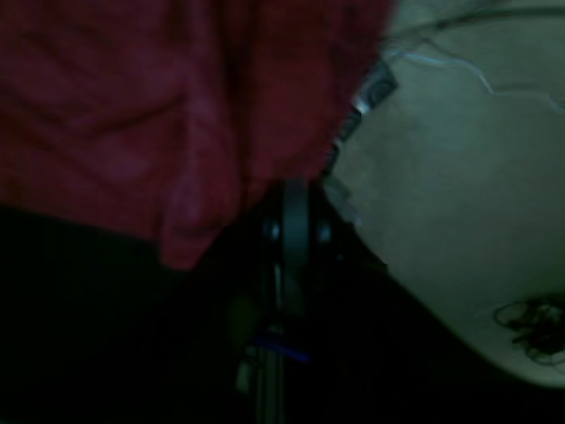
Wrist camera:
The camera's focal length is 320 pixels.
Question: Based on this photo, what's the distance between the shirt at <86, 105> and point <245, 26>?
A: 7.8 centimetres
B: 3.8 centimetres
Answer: A: 7.8 centimetres

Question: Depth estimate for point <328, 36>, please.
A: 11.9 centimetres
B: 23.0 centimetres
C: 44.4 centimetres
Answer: A: 11.9 centimetres

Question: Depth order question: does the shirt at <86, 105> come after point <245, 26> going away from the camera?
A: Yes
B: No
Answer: A: Yes

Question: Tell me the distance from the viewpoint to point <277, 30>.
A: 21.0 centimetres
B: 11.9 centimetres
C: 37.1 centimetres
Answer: B: 11.9 centimetres

